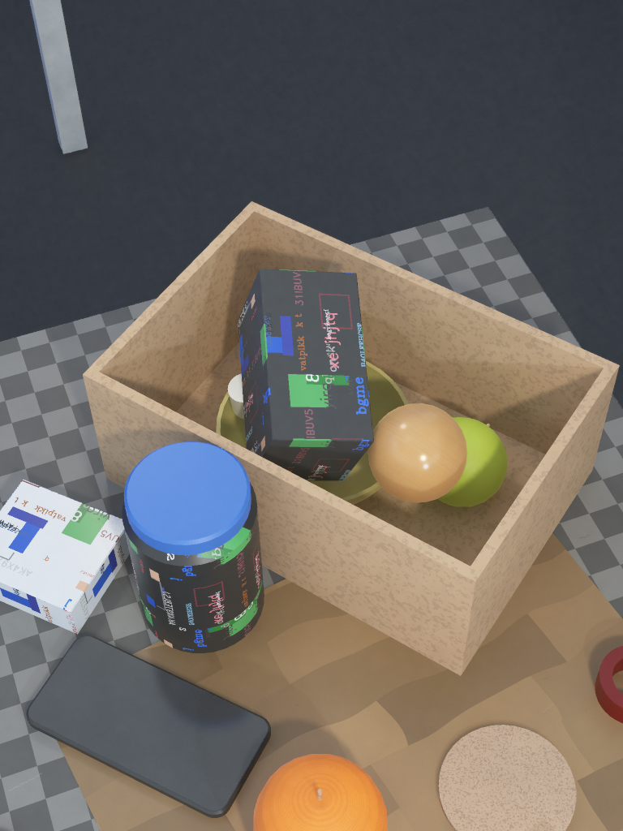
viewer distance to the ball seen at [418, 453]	87 cm.
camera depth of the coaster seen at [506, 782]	85 cm.
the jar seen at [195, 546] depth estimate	81 cm.
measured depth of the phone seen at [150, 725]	87 cm.
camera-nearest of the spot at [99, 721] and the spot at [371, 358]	The spot at [99, 721].
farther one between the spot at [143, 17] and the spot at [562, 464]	The spot at [143, 17].
